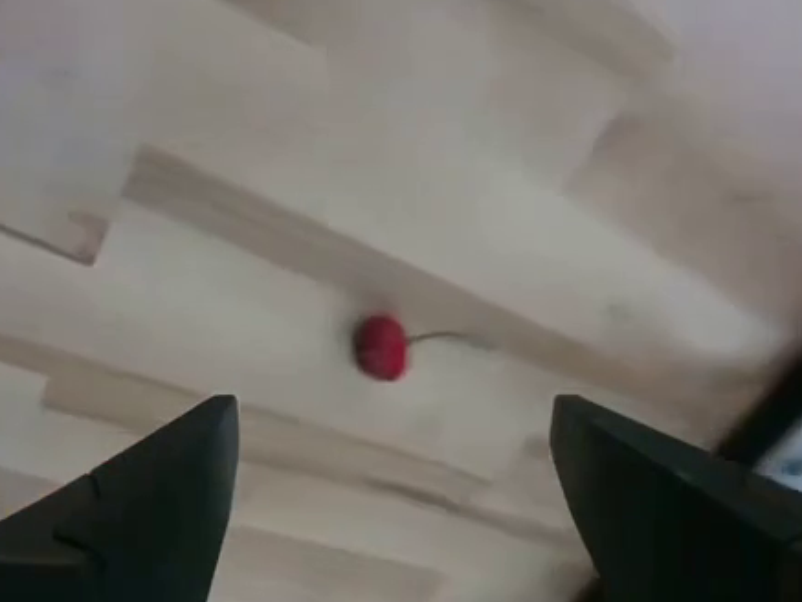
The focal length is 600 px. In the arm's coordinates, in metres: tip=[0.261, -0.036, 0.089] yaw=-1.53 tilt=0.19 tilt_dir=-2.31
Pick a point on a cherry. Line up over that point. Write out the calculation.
Cherry: at (382, 345)
Where the gripper would land: (347, 234)
Gap right in the picture ≈ 0.010 m
Gap up in the picture ≈ -0.034 m
Picture right, in the arm's axes = (cos(yaw), sin(yaw)) = (cos(-1.53), sin(-1.53)) = (0.041, -0.999)
Picture up, in the arm's axes = (-sin(yaw), cos(yaw)) = (0.999, 0.041)
Move = gap right × picture right + gap up × picture up = 0.010 × (0.041, -0.999) + (-0.034) × (0.999, 0.041) = (-0.034, -0.011) m
Target = tip + move = (0.261, -0.036) + (-0.034, -0.011) = (0.227, -0.047) m
Length of the move = √((-0.034)² + (-0.011)²) = 0.036 m
Lined up before the move (within 0.02 m)? 0.036 ≥ 0.02, so no
